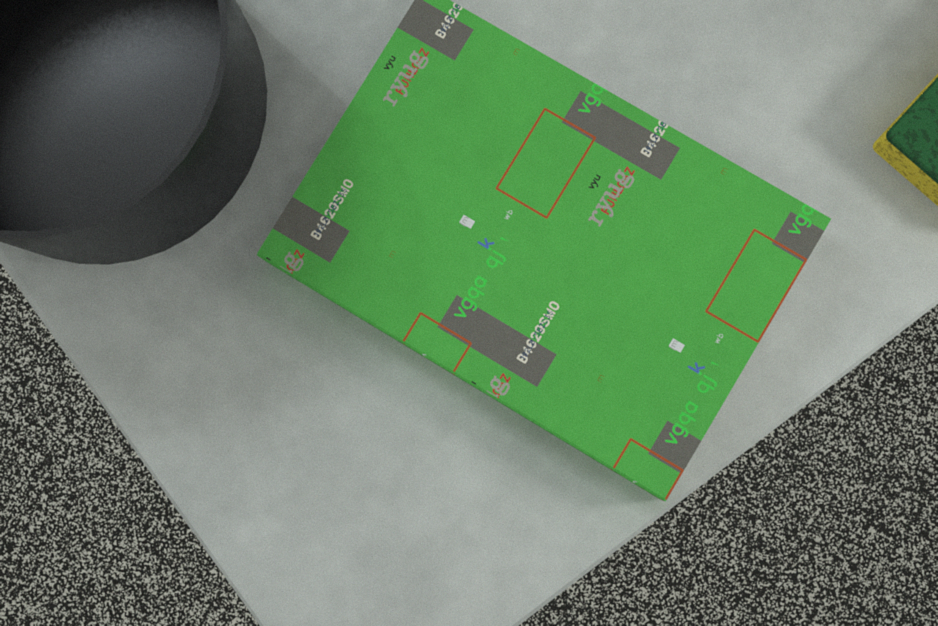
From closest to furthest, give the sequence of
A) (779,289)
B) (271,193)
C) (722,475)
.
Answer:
(779,289), (271,193), (722,475)

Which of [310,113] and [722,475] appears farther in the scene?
[722,475]

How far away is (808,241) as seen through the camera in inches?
22.75

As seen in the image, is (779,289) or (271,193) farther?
(271,193)

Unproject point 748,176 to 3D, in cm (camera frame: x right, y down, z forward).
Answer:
(13.1, -6.4, 58.2)

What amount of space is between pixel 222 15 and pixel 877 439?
3.251 feet

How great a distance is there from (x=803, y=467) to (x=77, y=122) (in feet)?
3.04

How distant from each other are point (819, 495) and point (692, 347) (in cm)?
80.6

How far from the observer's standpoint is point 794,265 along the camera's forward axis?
1.893 ft

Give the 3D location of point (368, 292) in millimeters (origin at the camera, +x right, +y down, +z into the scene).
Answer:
(-47, -9, 584)

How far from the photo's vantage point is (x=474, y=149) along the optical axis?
589mm

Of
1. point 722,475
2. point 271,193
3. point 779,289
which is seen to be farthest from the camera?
point 722,475

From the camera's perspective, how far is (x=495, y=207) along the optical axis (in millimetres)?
585

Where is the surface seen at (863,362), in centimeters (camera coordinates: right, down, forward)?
(42.1, 5.3, 132.7)

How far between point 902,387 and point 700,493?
0.24m

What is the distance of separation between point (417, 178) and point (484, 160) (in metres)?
0.03

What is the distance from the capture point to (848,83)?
0.61 meters

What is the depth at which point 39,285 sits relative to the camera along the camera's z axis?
61.5cm

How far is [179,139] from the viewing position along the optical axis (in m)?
0.62

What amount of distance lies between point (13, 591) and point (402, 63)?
38.11 inches

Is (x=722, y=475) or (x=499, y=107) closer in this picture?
(x=499, y=107)

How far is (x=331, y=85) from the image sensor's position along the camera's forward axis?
0.62 metres

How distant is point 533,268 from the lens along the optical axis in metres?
0.58
